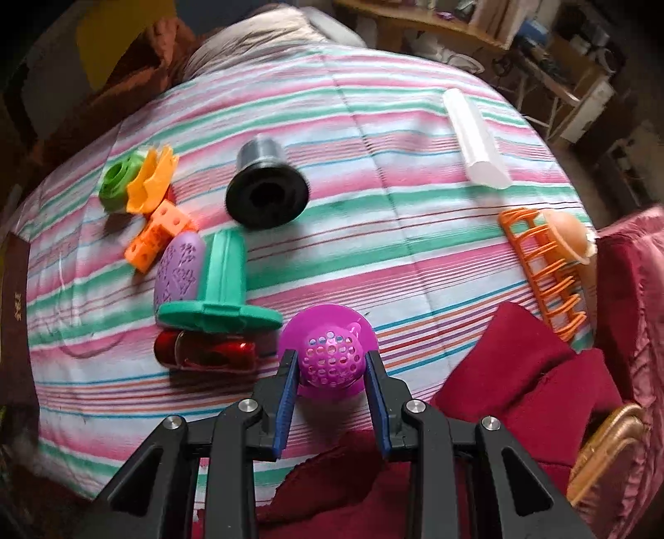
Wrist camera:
0.3 metres — is the shiny red cylinder at [203, 353] closer than that to the camera? Answer "none" if you can't see it.
Answer: Yes
Where in the image do you see a striped bedspread, and how far from the camera (in metres)? Answer "none" if you can't see it.
Answer: [353, 137], 0.219 metres
Tell me the distance between the magenta perforated strainer at [327, 353] and the point at [443, 166]. Answer "none" if you can't see it.
Answer: 0.215 metres
